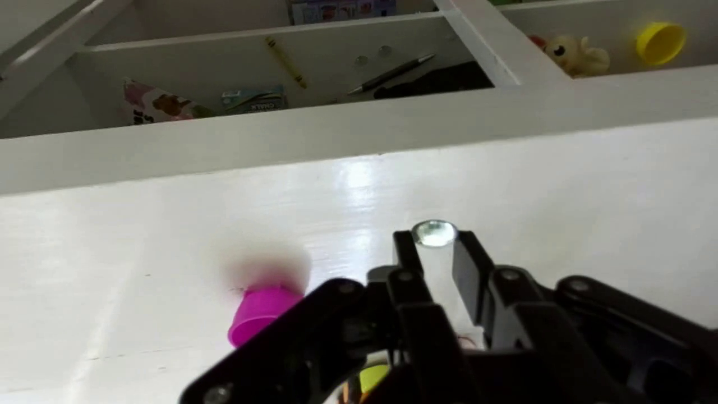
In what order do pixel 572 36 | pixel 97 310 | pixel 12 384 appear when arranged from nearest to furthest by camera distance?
pixel 97 310 < pixel 12 384 < pixel 572 36

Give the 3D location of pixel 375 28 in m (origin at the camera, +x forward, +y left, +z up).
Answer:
(0.568, -0.020, 0.243)

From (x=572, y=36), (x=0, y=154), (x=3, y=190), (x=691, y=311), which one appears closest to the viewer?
(x=3, y=190)

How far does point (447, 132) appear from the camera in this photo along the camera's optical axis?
25.0 cm

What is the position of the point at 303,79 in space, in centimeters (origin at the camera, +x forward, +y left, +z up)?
(60.7, 8.5, 18.4)

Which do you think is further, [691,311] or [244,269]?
[691,311]

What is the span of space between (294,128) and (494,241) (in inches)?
6.43

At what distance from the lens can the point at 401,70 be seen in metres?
0.605

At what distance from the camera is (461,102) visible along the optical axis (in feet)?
0.917

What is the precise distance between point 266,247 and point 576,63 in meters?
0.512

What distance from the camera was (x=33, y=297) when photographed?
291 mm

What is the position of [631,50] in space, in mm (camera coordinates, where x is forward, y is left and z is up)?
(605, -397, 226)

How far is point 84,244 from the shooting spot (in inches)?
10.24

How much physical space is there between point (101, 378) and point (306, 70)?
17.59 inches

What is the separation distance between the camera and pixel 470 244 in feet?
0.507

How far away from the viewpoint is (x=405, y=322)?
98mm

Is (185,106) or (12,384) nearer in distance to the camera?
(12,384)

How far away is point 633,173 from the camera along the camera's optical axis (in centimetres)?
27.1

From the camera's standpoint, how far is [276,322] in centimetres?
10.5

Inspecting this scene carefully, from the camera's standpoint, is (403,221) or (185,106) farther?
(185,106)

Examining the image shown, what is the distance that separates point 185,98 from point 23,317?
39.0 centimetres

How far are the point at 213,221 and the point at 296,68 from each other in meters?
0.395

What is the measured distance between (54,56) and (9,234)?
0.323 meters
